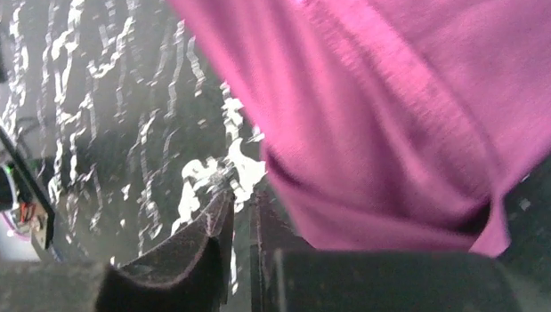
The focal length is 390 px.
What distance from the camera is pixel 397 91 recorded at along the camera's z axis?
15.1 cm

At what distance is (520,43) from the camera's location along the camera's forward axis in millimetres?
127

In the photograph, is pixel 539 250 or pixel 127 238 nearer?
pixel 539 250

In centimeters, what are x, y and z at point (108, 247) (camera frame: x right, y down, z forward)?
(-16.4, 8.9, 37.0)

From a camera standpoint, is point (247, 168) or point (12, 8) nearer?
point (247, 168)

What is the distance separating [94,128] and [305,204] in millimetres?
246

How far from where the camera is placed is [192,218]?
0.885 feet

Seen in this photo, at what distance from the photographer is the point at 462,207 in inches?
5.38

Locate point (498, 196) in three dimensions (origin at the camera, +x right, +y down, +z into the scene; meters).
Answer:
(0.073, 0.013, 0.129)

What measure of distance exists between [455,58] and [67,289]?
14.4 cm

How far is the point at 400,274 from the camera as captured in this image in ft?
0.108

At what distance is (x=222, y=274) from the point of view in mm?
123

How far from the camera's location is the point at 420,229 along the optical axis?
0.480 ft

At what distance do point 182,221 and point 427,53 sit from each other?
202mm

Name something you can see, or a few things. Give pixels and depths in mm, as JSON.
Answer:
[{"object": "napkin", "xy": [416, 68], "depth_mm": 147}]

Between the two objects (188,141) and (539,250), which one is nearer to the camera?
(539,250)

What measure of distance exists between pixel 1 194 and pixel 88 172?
0.208 m

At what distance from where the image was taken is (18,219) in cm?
53.6
